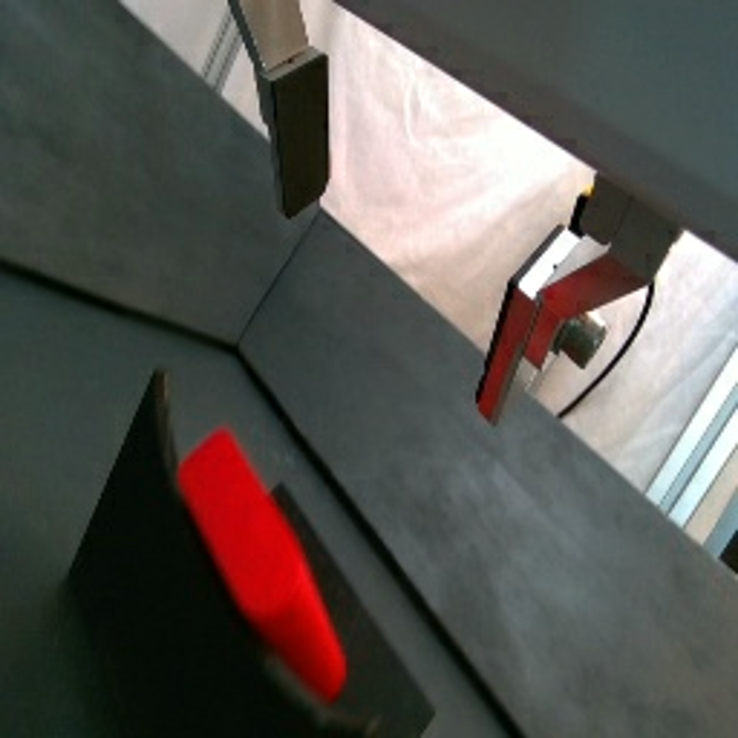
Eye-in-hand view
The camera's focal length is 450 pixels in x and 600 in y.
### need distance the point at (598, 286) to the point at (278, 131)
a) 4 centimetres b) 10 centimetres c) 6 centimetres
b

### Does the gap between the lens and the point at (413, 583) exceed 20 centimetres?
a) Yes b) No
a

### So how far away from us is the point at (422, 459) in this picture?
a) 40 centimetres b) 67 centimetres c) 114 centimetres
a

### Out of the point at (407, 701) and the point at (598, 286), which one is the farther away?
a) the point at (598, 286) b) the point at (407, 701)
b

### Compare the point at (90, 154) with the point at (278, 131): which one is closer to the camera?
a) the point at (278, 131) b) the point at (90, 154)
a

